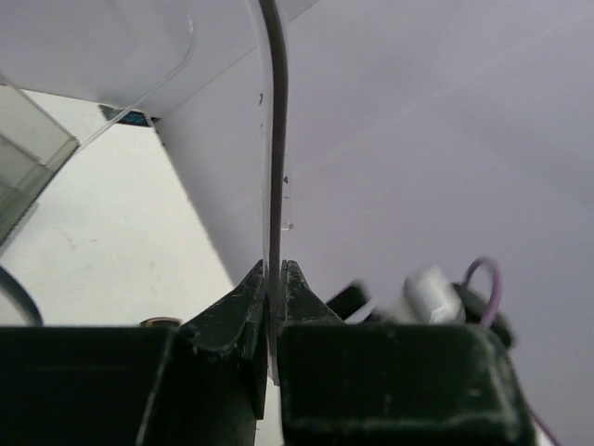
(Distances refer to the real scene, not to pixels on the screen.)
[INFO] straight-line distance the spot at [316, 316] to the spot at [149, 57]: 24.0 in
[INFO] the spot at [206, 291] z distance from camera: 25.4 in
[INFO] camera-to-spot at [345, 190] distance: 26.5 in
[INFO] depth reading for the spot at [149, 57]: 22.5 in
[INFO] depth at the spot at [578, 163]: 21.6 in
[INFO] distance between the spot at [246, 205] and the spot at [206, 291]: 7.7 in
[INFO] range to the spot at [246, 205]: 29.3 in
